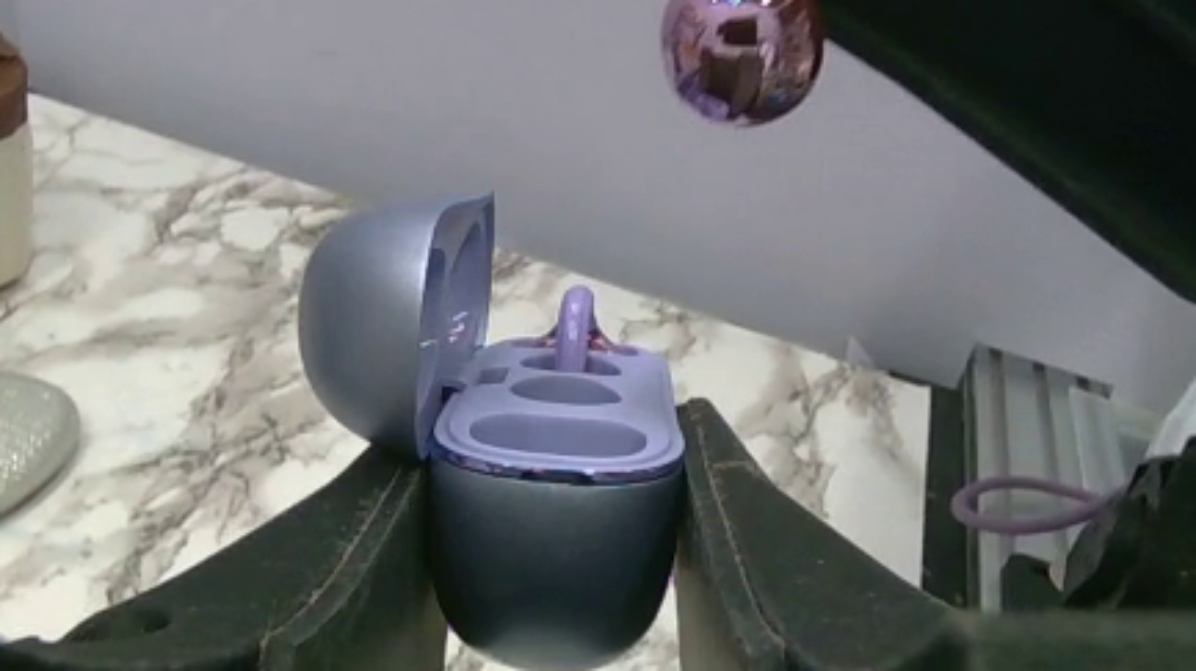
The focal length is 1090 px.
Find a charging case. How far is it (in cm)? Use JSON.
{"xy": [556, 465], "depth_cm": 10.7}
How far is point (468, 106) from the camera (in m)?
0.739
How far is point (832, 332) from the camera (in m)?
0.742
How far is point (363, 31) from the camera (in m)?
0.735
